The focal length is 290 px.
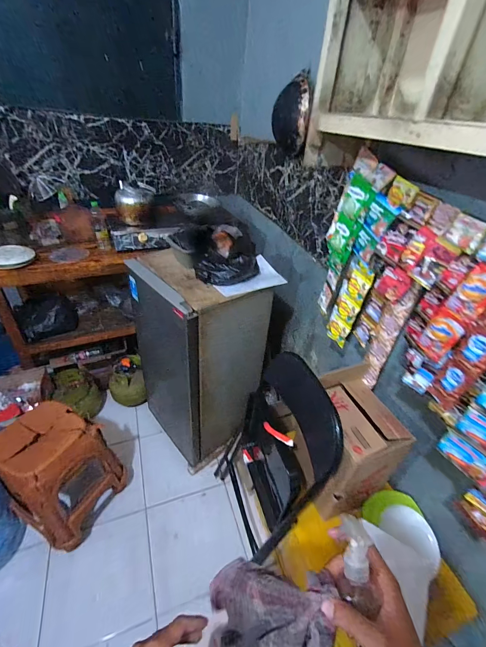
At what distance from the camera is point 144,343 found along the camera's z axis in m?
1.512

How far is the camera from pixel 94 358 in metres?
1.806

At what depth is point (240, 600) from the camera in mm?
406

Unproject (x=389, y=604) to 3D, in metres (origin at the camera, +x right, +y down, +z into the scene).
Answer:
(0.157, 0.302, 0.317)

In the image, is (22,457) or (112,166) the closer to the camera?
(22,457)

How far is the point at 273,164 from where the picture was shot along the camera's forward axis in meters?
1.672

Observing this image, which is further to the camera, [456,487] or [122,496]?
[122,496]

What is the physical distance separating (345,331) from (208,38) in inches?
68.26

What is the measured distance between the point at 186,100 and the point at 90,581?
8.047ft

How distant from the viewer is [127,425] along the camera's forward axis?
5.885 ft

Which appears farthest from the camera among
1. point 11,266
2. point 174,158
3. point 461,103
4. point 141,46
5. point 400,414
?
point 174,158

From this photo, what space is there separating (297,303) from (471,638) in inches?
53.35

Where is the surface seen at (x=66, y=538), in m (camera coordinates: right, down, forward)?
(-0.702, 0.856, 1.170)

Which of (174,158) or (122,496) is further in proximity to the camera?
(174,158)

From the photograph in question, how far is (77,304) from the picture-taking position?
1765mm

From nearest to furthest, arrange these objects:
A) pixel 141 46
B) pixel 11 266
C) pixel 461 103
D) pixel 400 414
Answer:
pixel 461 103, pixel 400 414, pixel 11 266, pixel 141 46

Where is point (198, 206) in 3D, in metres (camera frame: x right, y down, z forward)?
(-0.269, -0.702, 1.766)

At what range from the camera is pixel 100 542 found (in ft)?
4.260

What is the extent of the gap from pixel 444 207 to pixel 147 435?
172.3 centimetres

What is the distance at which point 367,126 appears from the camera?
0.672m

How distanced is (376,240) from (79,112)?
5.284ft

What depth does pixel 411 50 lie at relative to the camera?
792mm

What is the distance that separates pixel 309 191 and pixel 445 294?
3.029 ft
